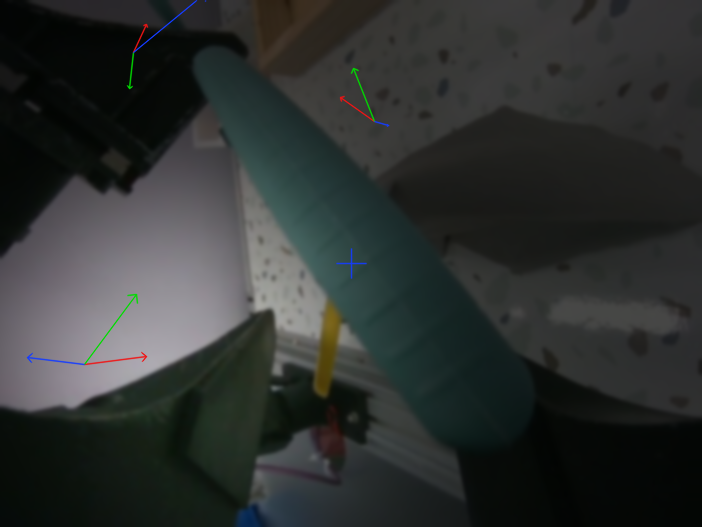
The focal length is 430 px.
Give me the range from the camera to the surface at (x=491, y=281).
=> 14.5 in
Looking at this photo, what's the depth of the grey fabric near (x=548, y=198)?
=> 12.2 in
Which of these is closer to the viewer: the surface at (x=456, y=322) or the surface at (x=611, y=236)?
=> the surface at (x=456, y=322)
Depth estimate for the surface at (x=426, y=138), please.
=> 15.9 in
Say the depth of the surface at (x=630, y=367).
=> 11.4 in
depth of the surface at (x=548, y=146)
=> 12.0 in
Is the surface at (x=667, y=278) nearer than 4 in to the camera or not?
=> no
